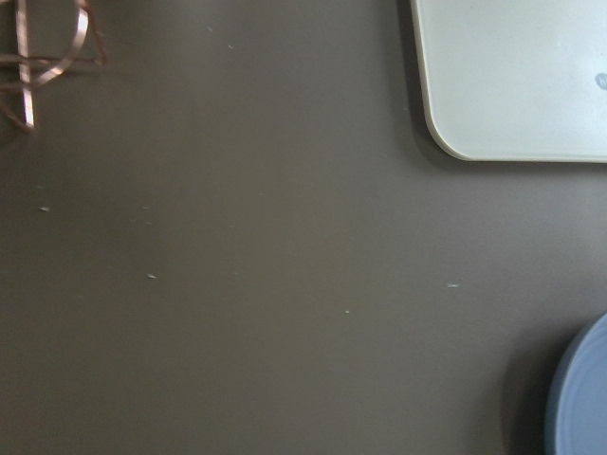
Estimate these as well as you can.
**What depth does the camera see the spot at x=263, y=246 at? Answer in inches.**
Somewhere near 11.5 inches.

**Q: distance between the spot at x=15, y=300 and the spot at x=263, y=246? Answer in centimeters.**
About 14.5 centimeters apart.

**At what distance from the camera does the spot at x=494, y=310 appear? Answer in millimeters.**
The depth is 341 millimeters.

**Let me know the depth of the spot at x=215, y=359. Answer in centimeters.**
Maybe 27.5 centimeters.

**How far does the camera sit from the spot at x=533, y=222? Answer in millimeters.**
It's about 363 millimeters away.

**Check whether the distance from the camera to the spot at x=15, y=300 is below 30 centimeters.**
yes

